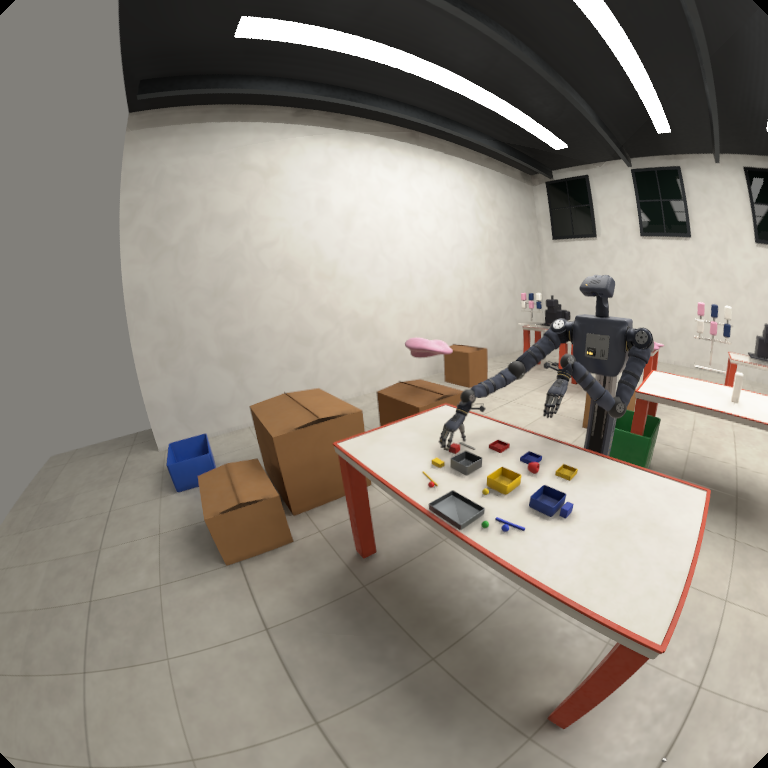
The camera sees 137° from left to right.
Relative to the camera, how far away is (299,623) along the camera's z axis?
129.8 cm

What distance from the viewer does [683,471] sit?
1.894 metres

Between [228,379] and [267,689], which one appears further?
[228,379]

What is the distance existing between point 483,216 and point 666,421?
5072mm

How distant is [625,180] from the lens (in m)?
4.603

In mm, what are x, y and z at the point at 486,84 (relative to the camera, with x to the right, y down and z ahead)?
(1423, -4159, 2910)

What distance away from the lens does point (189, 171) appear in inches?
112.89

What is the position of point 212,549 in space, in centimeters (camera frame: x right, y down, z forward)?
(-120.0, 115.8, 181.7)

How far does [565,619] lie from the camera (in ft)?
3.640

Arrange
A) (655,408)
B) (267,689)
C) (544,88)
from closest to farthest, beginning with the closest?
1. (267,689)
2. (655,408)
3. (544,88)

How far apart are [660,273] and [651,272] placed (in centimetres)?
21.7

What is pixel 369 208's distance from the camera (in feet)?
14.362

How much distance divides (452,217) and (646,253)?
4371 mm

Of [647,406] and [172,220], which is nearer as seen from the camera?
[647,406]

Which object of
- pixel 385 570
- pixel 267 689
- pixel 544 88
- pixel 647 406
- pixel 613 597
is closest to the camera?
pixel 613 597

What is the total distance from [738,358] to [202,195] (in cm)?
715.0

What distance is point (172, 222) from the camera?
2.942m

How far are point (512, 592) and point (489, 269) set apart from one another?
6.048 m

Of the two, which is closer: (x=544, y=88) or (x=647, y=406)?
(x=647, y=406)

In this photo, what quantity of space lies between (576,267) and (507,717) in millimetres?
8155

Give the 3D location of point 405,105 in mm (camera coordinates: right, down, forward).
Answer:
(323, -4186, 3542)

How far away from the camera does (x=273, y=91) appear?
2.575m

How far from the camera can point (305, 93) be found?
9.086 ft
